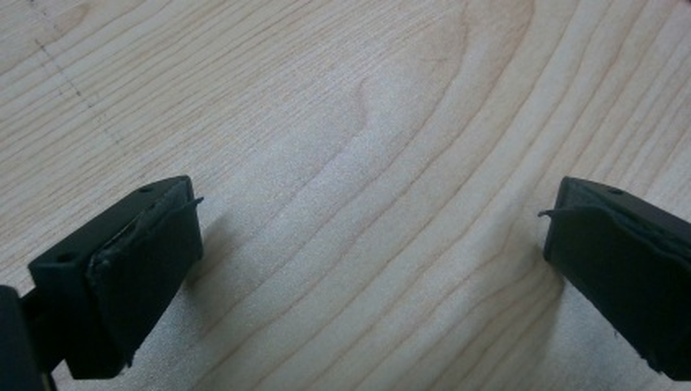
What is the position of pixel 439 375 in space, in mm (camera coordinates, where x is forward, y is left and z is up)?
(84, -22, -43)

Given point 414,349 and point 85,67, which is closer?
point 414,349

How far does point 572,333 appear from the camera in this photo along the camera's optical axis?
0.289ft

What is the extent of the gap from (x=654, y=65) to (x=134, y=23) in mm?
185

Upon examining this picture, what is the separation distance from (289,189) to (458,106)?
61 mm

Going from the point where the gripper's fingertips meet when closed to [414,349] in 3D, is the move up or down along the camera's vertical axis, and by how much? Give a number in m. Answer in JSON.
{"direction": "down", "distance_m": 0.035}

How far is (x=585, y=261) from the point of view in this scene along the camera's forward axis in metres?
0.076

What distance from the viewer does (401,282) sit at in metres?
0.092

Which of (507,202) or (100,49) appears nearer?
(507,202)

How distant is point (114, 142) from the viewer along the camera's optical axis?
107mm

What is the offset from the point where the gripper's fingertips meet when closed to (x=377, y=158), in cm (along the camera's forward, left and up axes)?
(-0.5, 0.0, 1.3)

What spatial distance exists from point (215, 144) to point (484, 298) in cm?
8.8

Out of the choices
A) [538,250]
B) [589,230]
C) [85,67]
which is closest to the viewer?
[589,230]

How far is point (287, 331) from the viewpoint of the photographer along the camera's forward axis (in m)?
0.087

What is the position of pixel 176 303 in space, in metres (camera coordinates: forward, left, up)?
(0.089, 0.043, -0.027)

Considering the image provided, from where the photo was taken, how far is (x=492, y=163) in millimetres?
106

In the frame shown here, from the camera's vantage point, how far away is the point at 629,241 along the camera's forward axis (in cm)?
6.5

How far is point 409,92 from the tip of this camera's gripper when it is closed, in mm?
38

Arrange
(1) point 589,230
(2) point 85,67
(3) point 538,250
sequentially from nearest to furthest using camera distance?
(1) point 589,230 → (3) point 538,250 → (2) point 85,67

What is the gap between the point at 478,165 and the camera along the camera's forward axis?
10.6cm

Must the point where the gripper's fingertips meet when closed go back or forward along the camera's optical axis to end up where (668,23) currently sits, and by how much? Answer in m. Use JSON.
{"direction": "forward", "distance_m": 0.019}

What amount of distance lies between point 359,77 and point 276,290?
0.241ft

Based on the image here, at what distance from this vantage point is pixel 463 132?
0.110 m

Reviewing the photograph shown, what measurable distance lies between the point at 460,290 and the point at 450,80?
0.069 meters

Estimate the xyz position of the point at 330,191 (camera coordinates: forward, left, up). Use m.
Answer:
(0.102, 0.005, 0.001)

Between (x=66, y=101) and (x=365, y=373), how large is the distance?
12.4 centimetres
